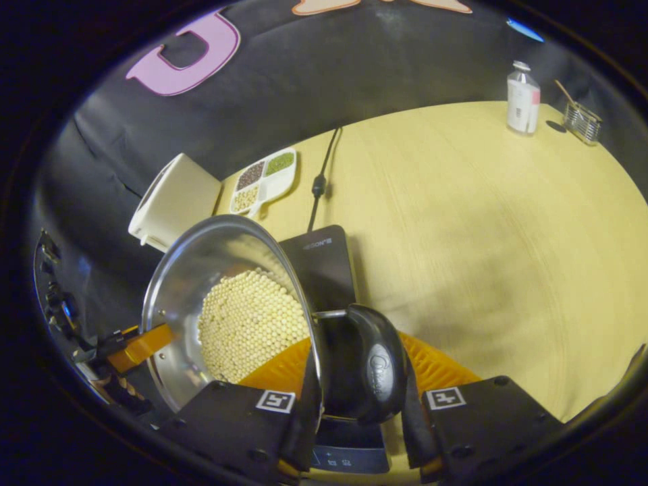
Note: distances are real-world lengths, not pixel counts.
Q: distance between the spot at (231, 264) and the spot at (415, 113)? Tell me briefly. Close to 486 mm.
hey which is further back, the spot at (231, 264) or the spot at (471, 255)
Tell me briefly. It's the spot at (231, 264).
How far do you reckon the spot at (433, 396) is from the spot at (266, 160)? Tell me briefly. About 501 mm, straight-line.
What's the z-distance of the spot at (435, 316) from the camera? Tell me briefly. About 189 mm from the camera.
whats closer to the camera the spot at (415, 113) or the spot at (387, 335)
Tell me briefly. The spot at (387, 335) is nearer.
